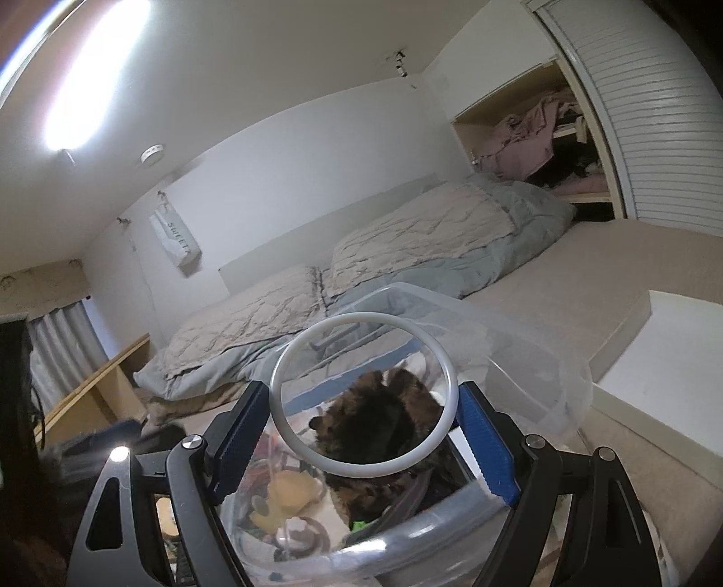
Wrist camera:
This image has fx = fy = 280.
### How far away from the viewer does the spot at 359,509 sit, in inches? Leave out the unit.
8.6

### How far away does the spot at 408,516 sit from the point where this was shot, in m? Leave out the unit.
0.176

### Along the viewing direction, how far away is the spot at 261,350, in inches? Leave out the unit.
32.6

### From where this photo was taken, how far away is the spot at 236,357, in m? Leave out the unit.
0.813

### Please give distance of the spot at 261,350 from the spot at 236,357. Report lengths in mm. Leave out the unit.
90

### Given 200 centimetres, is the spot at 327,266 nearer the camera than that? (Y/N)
Y.

